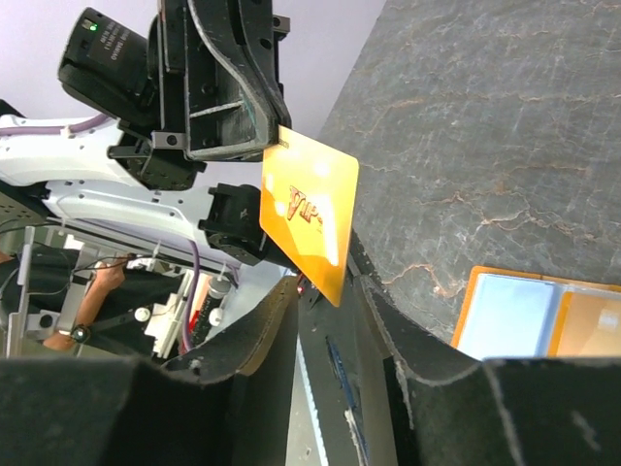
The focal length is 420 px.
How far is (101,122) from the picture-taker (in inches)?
15.99

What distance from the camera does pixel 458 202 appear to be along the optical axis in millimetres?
344

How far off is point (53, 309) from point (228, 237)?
586 mm

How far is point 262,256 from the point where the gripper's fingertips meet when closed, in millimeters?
396

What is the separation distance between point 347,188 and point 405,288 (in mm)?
258

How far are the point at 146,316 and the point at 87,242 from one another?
0.677m

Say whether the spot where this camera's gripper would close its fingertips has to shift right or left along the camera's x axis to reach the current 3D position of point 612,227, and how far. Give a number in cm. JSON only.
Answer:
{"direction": "right", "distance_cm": 16.0}

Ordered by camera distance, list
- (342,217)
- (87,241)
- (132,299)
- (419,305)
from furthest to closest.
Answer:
(132,299) > (87,241) > (419,305) > (342,217)

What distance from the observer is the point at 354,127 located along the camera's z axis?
60.8cm

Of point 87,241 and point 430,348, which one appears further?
point 87,241

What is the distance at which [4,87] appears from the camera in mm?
695

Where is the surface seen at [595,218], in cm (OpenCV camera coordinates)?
(16.3, -0.8, 23.1)

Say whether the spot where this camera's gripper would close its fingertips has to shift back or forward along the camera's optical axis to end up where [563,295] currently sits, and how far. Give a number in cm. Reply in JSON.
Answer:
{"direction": "forward", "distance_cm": 7.0}

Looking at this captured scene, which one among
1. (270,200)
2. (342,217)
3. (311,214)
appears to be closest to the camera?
(342,217)

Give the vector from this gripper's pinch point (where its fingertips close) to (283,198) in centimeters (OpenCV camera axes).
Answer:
(-1.7, -3.3, 3.4)

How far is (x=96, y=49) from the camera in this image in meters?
0.291

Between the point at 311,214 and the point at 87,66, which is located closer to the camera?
the point at 311,214

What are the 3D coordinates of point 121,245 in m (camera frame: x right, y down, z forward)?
(-0.370, 0.024, 0.840)

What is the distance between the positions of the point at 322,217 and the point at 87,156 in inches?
13.11

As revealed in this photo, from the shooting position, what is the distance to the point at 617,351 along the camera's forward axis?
7.35 inches

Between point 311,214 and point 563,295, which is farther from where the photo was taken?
point 563,295

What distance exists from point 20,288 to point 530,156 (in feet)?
2.469

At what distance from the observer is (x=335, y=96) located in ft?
2.623

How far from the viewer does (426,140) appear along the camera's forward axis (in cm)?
42.2

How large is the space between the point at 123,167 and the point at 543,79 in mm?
362

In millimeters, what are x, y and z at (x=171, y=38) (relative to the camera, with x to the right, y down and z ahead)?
(-78, -110, 239)

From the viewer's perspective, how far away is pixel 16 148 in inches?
16.93
